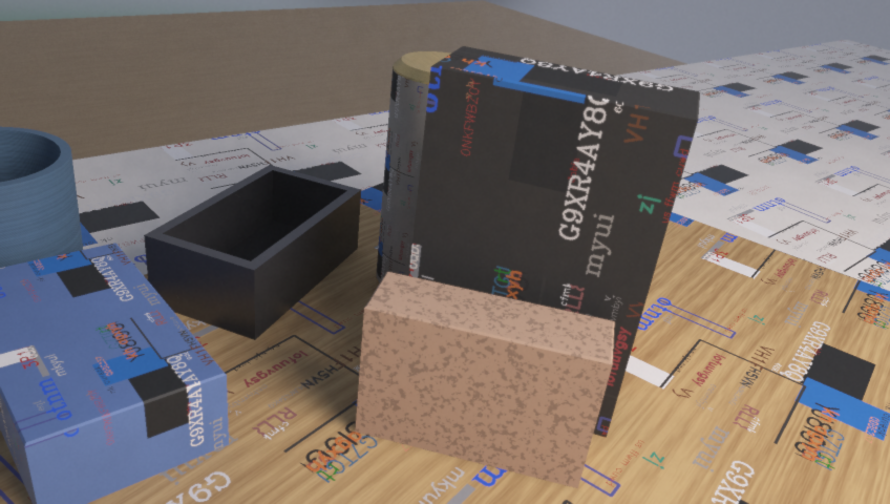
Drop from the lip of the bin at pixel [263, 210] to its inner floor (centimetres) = 3.6 cm
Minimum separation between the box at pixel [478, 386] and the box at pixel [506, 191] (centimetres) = 0.6 cm
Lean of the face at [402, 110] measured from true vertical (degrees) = 0°
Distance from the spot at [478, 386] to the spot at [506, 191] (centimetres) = 8.1 cm
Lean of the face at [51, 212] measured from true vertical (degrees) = 1°
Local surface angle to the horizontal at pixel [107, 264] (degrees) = 0°
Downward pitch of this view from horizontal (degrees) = 28°
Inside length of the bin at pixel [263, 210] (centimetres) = 10.3 cm
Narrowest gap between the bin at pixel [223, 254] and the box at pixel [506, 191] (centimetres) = 7.4 cm
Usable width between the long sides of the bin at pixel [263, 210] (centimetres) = 5.3 cm
